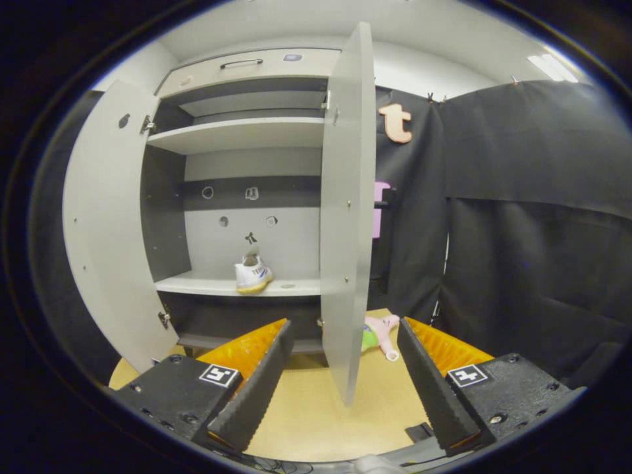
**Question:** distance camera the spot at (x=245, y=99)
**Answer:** 0.50 meters

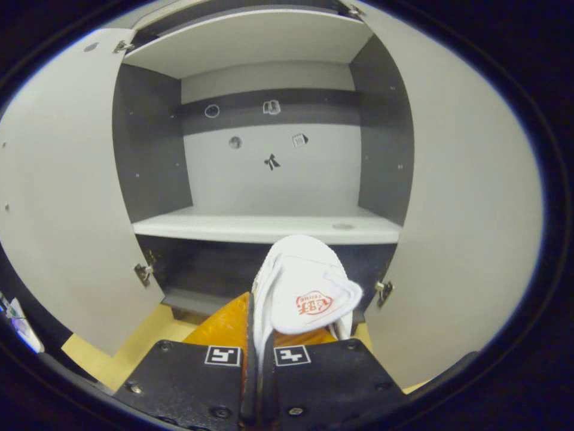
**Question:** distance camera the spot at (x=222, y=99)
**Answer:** 0.42 meters

